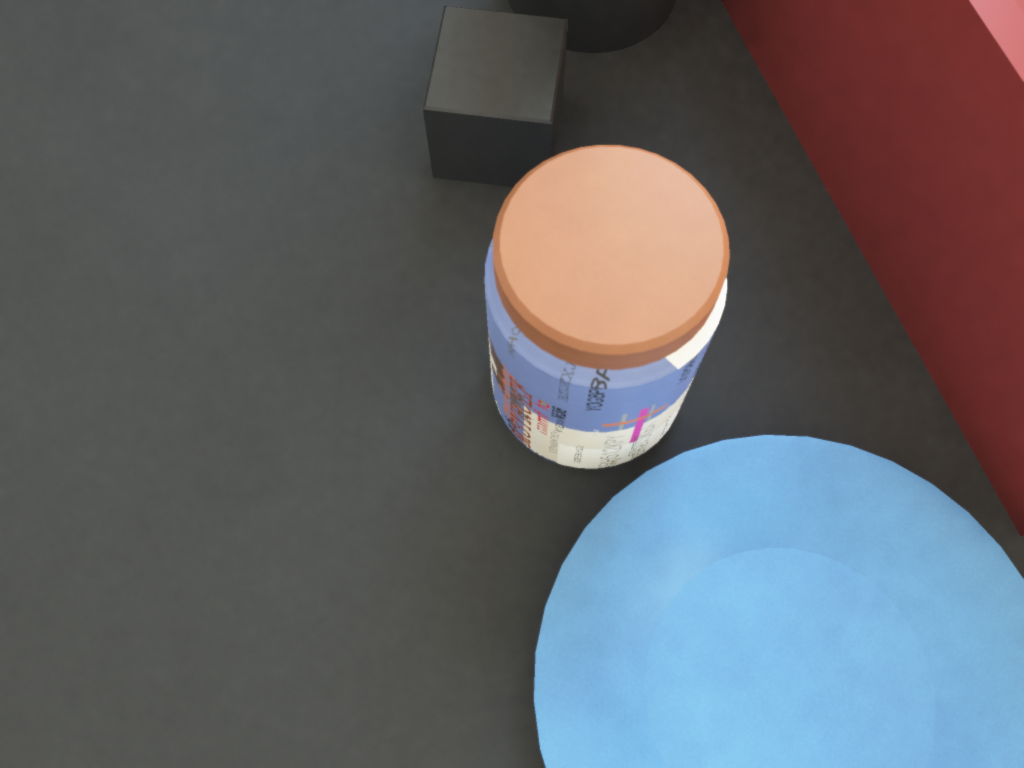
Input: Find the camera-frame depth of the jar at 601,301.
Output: 10.4in
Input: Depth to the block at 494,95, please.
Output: 14.2in
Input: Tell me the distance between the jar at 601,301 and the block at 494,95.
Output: 5.1in
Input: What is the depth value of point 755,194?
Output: 15.7in
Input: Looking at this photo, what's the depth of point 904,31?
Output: 12.5in
